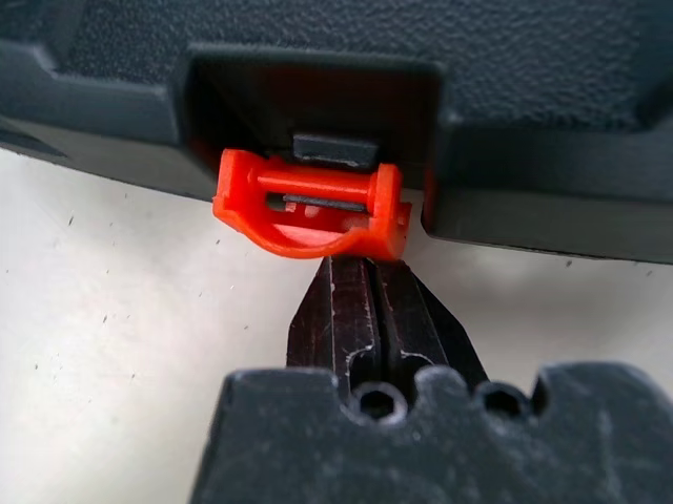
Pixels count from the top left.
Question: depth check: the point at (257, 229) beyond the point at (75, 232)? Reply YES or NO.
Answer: NO

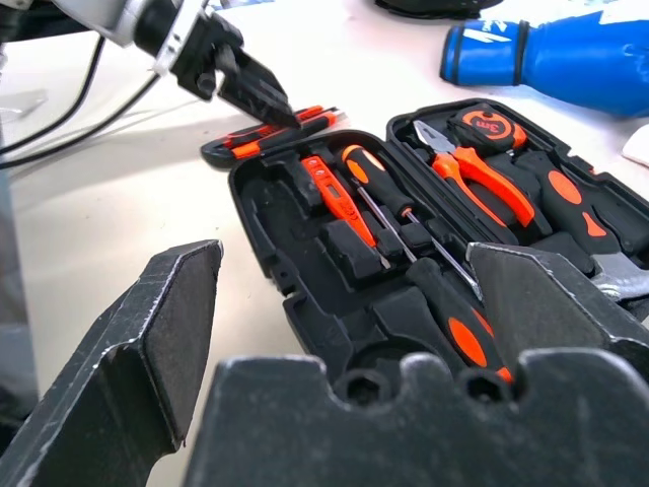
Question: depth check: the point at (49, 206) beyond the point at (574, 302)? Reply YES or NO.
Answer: YES

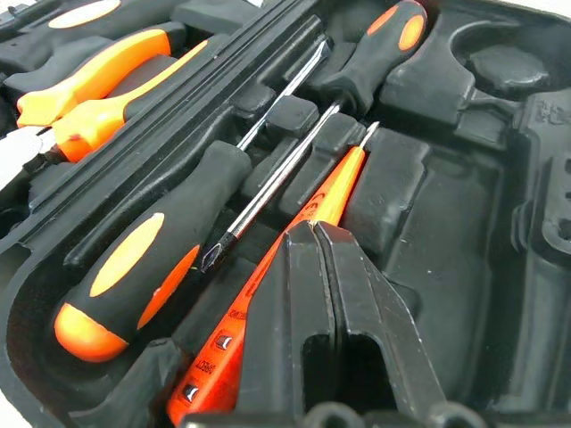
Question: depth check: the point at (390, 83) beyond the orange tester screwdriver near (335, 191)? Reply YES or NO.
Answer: YES

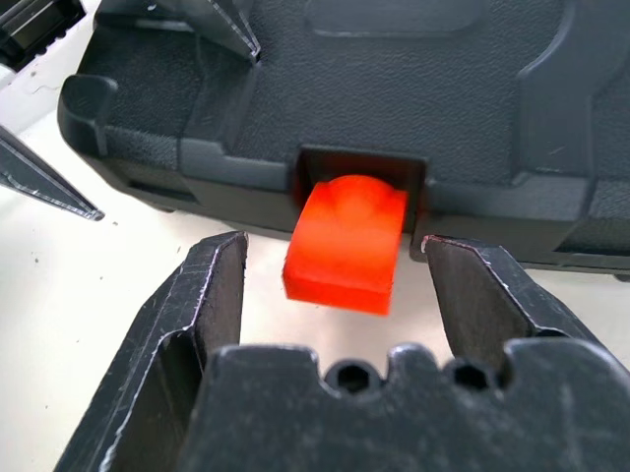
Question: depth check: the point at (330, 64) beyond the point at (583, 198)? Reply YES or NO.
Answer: YES

